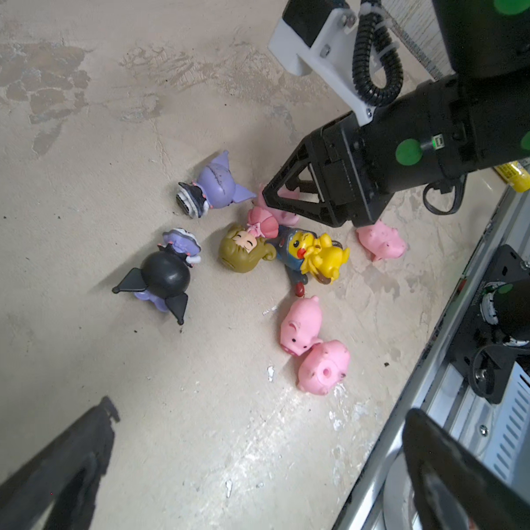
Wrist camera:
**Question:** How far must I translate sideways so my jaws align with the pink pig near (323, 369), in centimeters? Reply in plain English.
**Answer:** The side offset from the fingertips to the pink pig near (323, 369) works out to 5.5cm right.

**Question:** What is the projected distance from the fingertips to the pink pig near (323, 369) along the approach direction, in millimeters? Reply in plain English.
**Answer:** Counting only the direction the gripper points, the pink pig near (323, 369) is ahead of the jaw tips by 115mm.

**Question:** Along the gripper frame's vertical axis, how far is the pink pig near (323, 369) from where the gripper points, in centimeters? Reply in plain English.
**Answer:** The up/down offset of the pink pig near (323, 369) from the tool axis, in gripper coordinates, is 9.7cm down.

